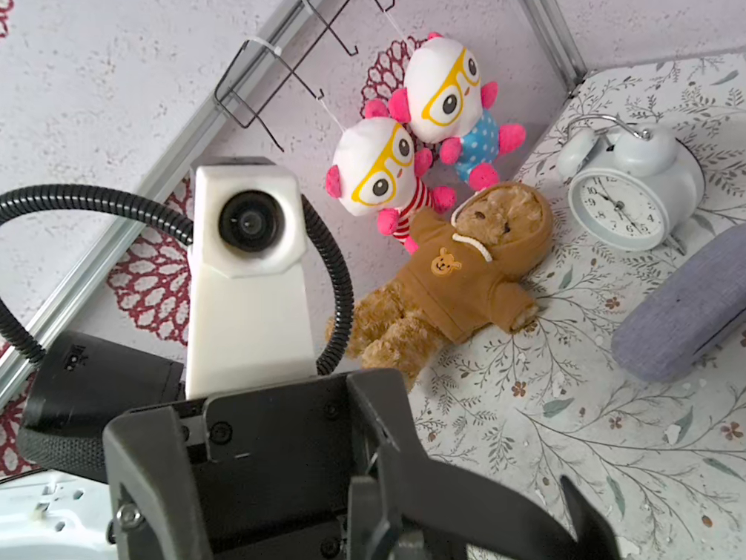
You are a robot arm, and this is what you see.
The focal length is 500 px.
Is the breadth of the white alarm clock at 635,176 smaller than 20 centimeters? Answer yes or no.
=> Yes.
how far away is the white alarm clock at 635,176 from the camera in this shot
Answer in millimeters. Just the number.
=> 442
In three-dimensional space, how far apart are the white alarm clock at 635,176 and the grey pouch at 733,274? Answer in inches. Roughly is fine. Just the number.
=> 4
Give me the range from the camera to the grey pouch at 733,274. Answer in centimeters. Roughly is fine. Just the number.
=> 40
